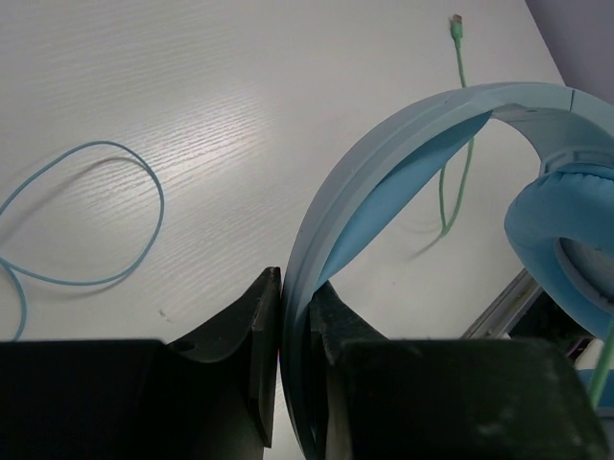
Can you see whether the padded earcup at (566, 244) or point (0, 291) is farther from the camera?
The more distant is point (0, 291).

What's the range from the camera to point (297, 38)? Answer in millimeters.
Looks like 369 mm.

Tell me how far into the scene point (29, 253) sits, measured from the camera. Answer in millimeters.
Depth: 242 mm.

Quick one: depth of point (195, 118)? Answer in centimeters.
Approximately 30.8 cm.

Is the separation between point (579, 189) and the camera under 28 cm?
Yes.

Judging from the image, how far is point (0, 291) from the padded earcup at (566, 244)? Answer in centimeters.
31.4 cm or so.

